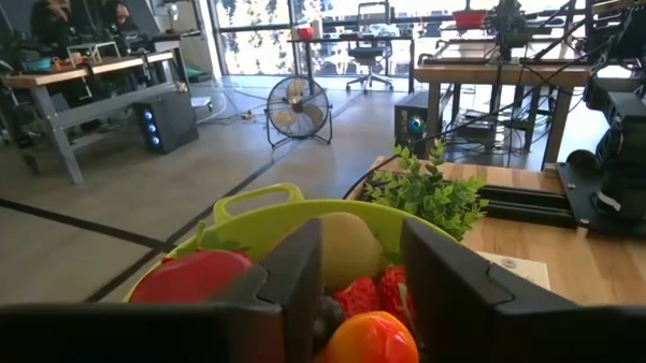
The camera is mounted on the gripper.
[request] In a straight line, how far is the orange-yellow fruit at (372, 339) from the fingertips?
[reply] approximately 3.2cm
[request] In a straight line, how far is the strawberry at (358, 298) from the fingertips?
[reply] approximately 4.0cm
